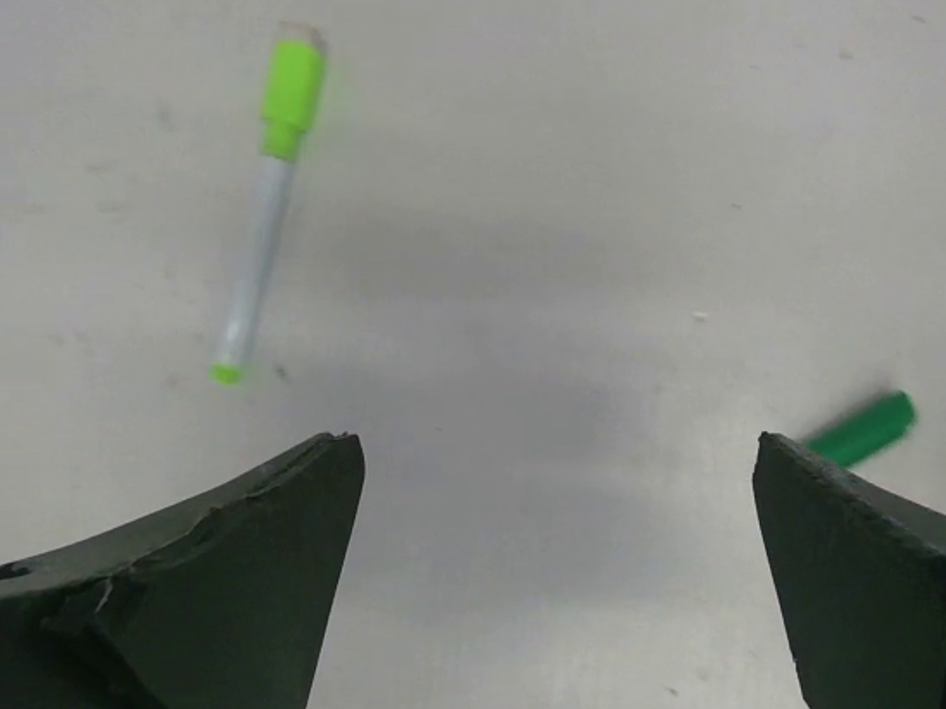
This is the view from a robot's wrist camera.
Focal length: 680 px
Question: depth of the green cap at (297,64)
A: 21 cm
B: 32 cm
Answer: A

Question: Operator check: the green cap at (297,64) left or right of TCP?
A: left
B: right
Answer: A

